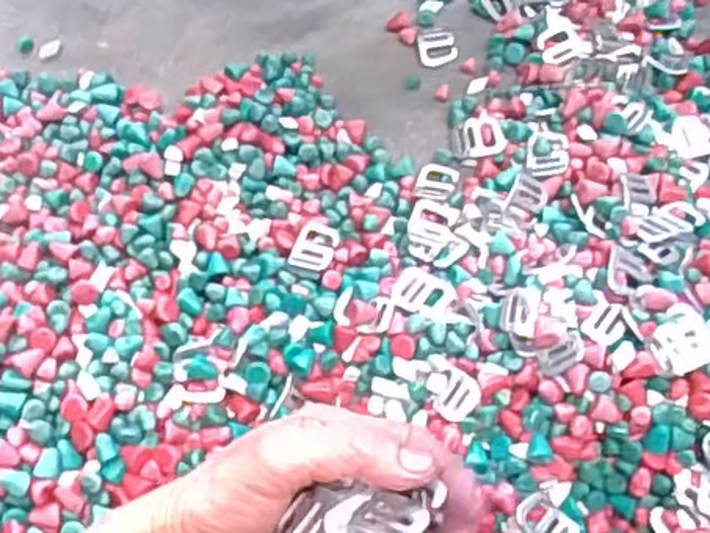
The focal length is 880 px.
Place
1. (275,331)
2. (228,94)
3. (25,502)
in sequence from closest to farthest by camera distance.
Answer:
1. (25,502)
2. (275,331)
3. (228,94)

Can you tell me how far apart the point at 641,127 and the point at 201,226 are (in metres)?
0.28

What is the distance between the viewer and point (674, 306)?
47.5cm

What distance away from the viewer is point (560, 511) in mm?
461

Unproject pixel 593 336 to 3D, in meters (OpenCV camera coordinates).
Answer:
(0.130, 0.038, 0.481)

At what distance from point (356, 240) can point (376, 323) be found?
59 mm

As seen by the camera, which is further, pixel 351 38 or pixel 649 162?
pixel 351 38

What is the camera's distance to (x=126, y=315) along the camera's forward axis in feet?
1.65

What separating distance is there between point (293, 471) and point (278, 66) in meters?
0.37

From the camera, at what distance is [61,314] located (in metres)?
0.49

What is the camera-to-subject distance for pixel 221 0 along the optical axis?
0.63 m

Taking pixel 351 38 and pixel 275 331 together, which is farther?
pixel 351 38

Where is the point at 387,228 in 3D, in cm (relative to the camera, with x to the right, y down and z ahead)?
(2.0, -2.4, 54.9)

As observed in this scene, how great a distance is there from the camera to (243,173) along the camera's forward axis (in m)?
0.56

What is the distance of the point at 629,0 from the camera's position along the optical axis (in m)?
0.62

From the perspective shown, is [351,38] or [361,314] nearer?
[361,314]

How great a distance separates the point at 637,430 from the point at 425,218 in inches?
7.02

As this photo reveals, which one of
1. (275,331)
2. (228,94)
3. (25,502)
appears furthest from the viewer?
(228,94)

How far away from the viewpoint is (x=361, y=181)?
0.56 metres

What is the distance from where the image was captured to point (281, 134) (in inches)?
22.60

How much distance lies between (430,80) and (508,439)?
0.26 m

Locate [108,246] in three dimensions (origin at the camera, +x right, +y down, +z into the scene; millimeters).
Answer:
(-146, -12, 525)

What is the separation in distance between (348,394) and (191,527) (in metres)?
0.20
